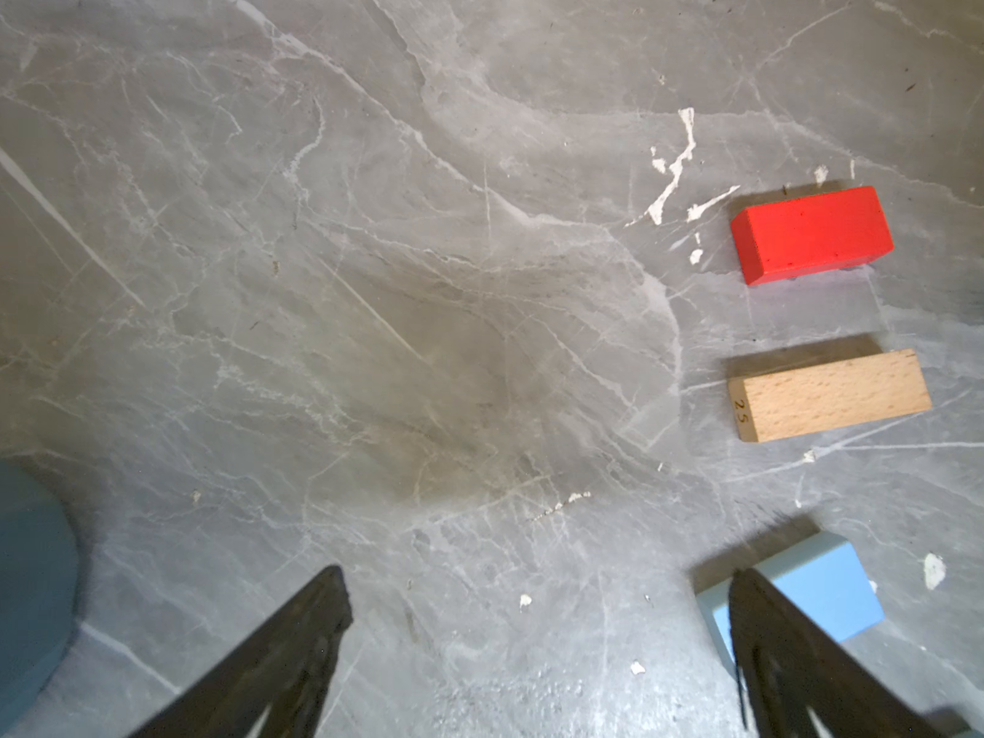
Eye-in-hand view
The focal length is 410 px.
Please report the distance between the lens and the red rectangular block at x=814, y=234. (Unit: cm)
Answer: The red rectangular block at x=814, y=234 sits about 17.7 centimetres away.
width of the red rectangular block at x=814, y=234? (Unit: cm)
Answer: About 3.1 centimetres.
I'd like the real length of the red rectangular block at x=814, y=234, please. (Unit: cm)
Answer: My estimate is 6.3 centimetres.
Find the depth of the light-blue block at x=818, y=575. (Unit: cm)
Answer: 15.3 centimetres or so.
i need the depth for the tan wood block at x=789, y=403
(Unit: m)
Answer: The depth is 0.164 metres.
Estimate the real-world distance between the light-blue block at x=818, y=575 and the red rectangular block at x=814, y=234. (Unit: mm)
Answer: About 128 millimetres apart.
